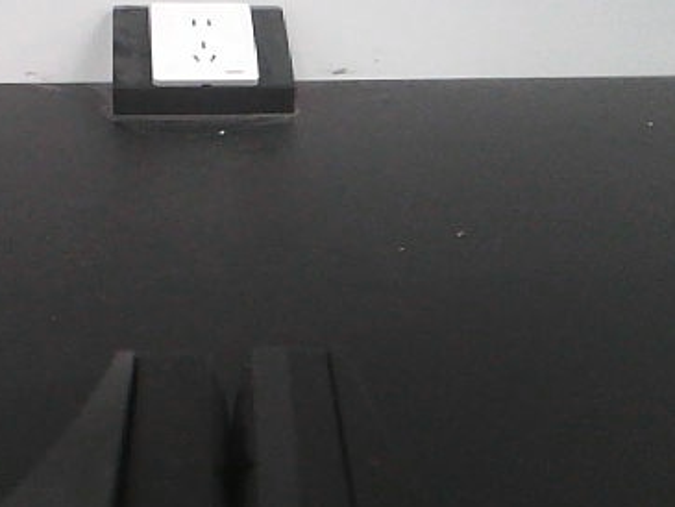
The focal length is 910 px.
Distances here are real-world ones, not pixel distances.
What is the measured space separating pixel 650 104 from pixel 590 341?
41.6cm

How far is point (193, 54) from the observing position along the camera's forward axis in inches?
28.43

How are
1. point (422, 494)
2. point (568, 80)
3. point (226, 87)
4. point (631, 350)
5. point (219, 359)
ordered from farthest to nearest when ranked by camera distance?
point (568, 80)
point (226, 87)
point (631, 350)
point (219, 359)
point (422, 494)

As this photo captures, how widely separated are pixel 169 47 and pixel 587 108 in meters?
0.358

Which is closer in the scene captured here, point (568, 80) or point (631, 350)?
point (631, 350)

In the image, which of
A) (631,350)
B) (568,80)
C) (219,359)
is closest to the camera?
(219,359)

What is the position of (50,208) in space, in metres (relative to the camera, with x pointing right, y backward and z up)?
(-0.179, -0.559, 0.028)

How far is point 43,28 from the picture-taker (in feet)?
2.453

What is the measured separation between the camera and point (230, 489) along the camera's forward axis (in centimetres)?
9.6

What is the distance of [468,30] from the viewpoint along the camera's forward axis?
0.838 m

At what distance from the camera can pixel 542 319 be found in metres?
0.493

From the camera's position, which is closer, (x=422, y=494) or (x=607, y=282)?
(x=422, y=494)

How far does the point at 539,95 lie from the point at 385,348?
445 mm

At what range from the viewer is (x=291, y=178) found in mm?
627

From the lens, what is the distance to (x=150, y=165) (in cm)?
62.8

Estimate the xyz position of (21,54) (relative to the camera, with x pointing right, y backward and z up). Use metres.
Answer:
(-0.271, -0.754, 0.170)

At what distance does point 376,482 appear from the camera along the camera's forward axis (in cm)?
9.9

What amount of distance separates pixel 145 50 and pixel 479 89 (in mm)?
304

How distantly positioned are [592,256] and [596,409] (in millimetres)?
152

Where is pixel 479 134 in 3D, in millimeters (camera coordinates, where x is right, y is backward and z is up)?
(111, -734, 94)

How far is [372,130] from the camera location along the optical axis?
2.364ft

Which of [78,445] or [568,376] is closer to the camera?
[78,445]

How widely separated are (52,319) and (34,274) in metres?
0.048
